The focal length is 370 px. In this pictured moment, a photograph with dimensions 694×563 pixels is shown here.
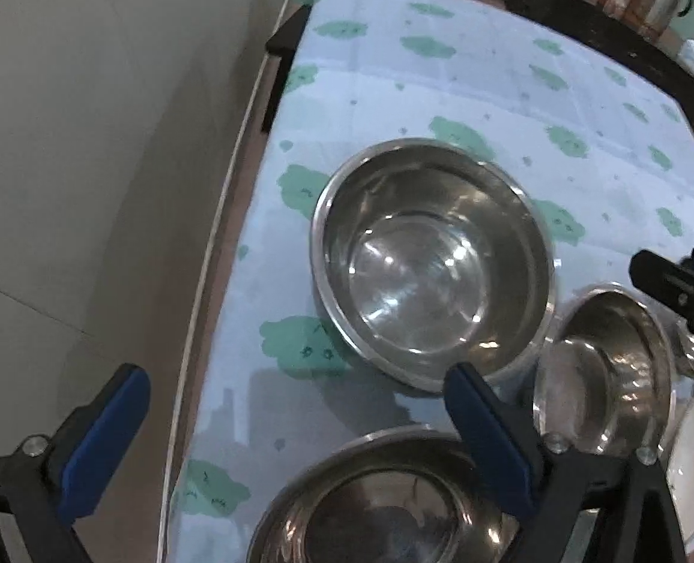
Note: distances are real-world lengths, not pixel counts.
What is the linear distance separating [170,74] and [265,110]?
2.580 ft

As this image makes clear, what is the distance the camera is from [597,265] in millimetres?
308

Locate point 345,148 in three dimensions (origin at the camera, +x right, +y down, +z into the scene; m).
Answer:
(0.001, -0.117, 0.311)

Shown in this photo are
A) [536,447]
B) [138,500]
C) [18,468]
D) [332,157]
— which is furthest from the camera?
[138,500]

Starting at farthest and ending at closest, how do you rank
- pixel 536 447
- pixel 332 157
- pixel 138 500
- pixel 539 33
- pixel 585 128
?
1. pixel 138 500
2. pixel 539 33
3. pixel 585 128
4. pixel 332 157
5. pixel 536 447

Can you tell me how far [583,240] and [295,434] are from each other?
1.044 ft

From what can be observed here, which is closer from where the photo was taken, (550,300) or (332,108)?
(550,300)

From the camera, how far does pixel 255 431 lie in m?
0.229

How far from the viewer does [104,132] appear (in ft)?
1.267

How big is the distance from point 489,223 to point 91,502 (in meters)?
0.293

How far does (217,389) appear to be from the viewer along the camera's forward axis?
236 millimetres

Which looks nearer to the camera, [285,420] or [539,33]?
[285,420]

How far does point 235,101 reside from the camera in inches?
37.25

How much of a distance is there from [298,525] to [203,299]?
81.5 cm

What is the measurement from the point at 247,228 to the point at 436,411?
200 millimetres

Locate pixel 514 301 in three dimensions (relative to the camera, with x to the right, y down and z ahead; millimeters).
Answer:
(126, 16, 255)

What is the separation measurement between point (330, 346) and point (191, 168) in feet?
2.128

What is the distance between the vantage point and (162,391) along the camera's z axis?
28.04 inches

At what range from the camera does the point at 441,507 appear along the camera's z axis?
8.62 inches

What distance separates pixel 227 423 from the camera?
229 mm

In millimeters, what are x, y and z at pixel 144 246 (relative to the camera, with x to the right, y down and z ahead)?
(-352, -59, 572)

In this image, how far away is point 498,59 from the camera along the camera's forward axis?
1.303ft
